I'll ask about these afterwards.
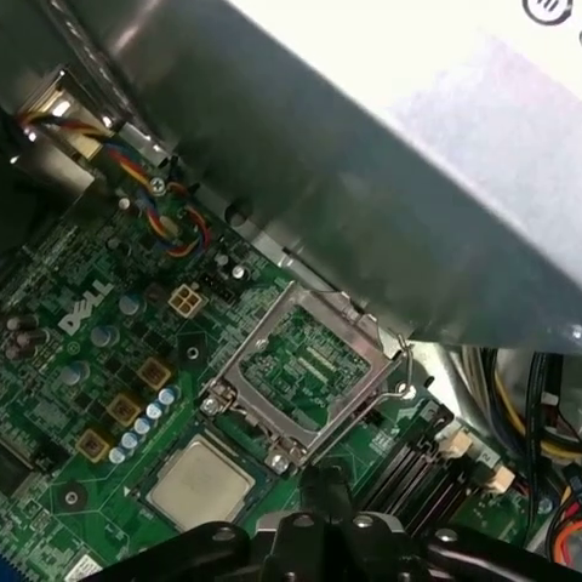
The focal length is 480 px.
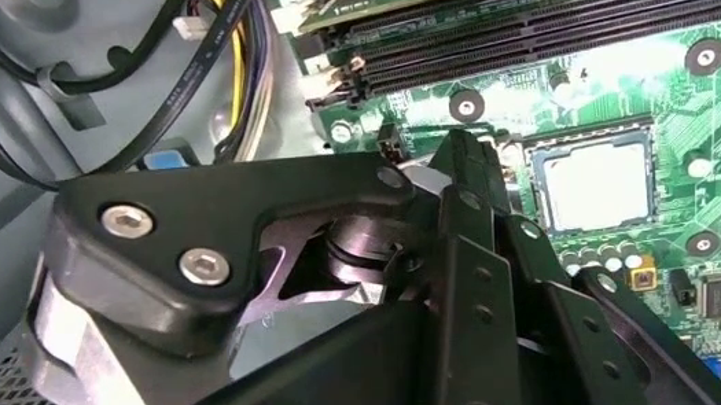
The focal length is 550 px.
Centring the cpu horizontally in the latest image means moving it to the left.
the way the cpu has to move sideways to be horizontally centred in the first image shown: right.
